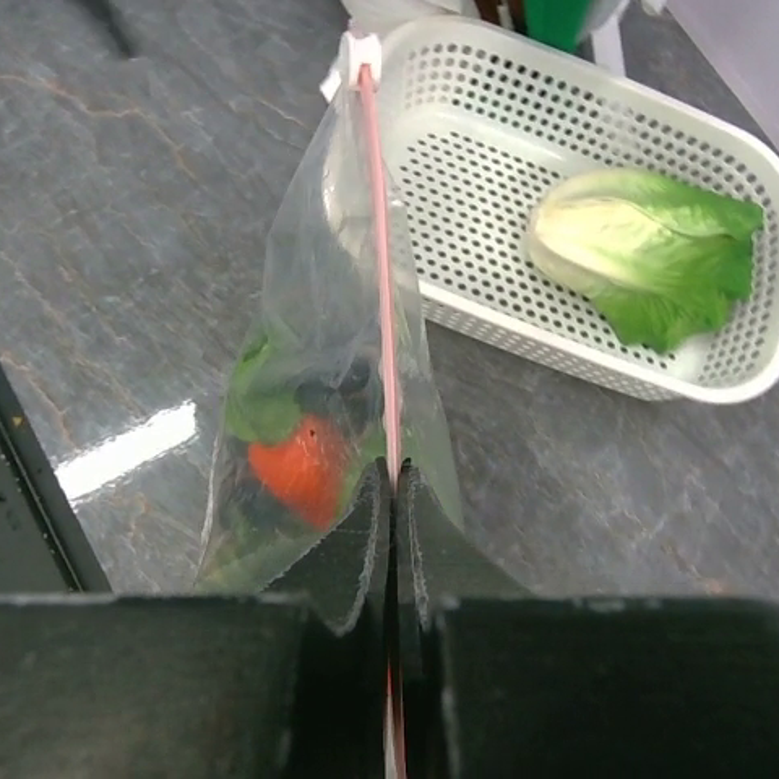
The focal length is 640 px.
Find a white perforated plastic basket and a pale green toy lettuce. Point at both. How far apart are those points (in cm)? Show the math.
White perforated plastic basket: pixel (505, 161), depth ≈ 55.3 cm
Pale green toy lettuce: pixel (641, 244), depth ≈ 45.3 cm
Offset in the image plane ≈ 12.6 cm
Depth offset = 55.3 − 45.3 = 10.0 cm
Distance = √(offset in the image plane² + depth offset²) = √(12.6² + 10.0²) = 16.1 cm
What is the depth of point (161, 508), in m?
0.42
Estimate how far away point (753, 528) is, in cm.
50.1
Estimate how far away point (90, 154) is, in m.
0.49
